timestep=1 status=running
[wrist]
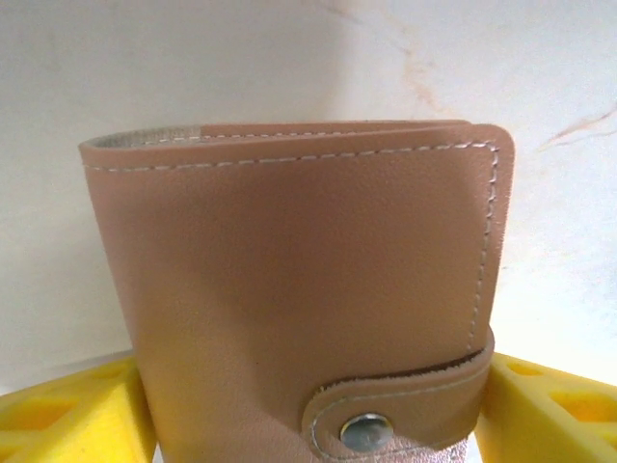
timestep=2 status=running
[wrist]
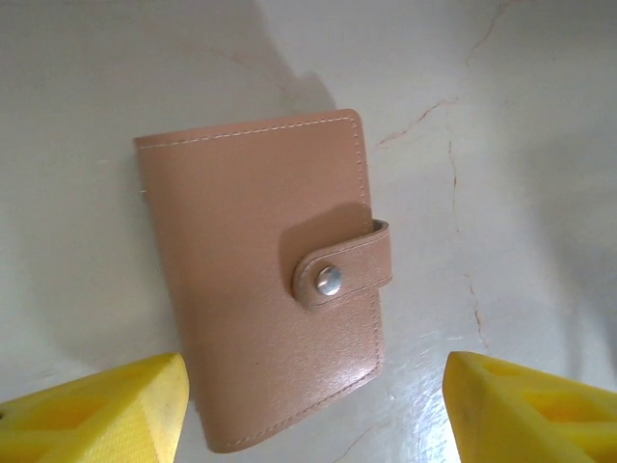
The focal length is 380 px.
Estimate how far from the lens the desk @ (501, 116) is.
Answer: 0.175 m
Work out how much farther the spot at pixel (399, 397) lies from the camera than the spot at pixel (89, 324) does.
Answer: 0.063 m
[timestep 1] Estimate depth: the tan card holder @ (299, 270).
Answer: 0.066 m
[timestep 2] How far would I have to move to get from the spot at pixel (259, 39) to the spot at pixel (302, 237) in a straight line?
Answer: 0.067 m
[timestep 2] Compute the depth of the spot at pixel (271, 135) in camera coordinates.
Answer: 0.112 m
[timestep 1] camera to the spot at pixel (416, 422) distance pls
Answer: 0.077 m
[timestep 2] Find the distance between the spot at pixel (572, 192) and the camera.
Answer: 0.207 m
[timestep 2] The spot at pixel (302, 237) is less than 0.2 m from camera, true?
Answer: Yes
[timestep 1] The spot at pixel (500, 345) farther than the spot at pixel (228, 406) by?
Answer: 0.043 m
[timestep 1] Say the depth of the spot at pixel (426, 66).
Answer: 0.082 m
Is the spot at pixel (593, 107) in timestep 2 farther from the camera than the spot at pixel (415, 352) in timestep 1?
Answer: Yes
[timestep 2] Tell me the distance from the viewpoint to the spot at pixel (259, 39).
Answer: 0.125 m
